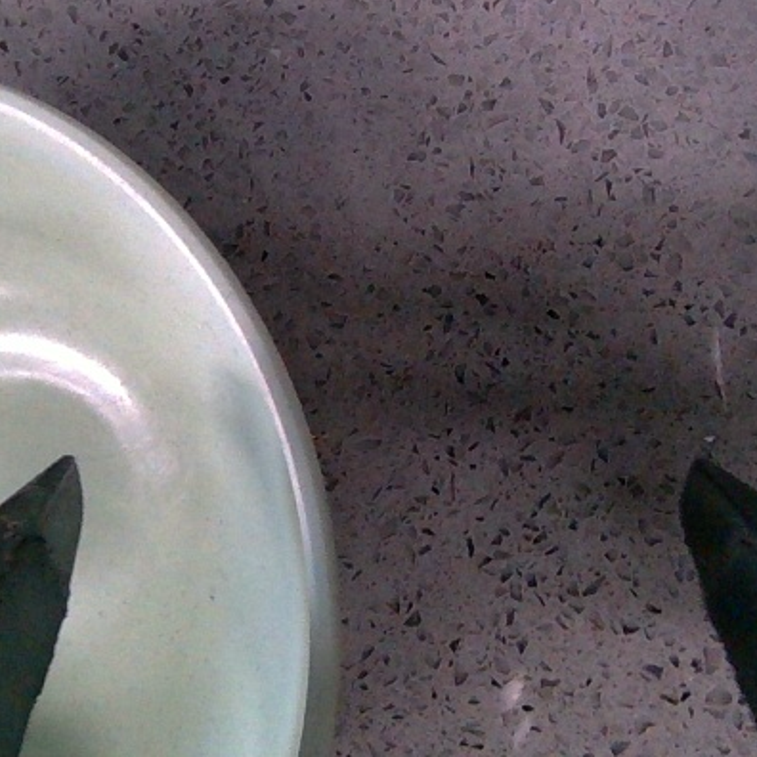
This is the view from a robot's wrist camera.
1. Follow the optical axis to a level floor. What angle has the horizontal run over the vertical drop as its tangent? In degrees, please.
4°
